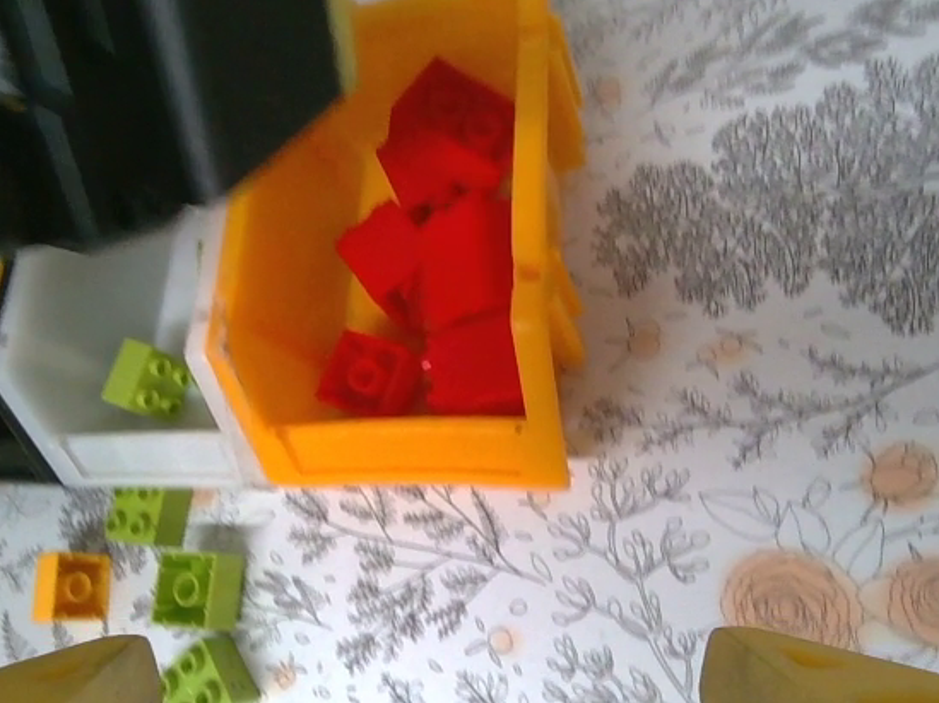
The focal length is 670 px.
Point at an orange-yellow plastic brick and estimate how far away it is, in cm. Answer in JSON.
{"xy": [72, 580], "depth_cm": 31.6}
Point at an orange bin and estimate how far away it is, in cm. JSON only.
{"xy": [286, 298], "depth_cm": 26.6}
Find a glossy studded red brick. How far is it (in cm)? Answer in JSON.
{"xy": [373, 375], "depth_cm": 27.3}
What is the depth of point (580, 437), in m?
0.255
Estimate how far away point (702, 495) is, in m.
0.233
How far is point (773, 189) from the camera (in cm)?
25.0
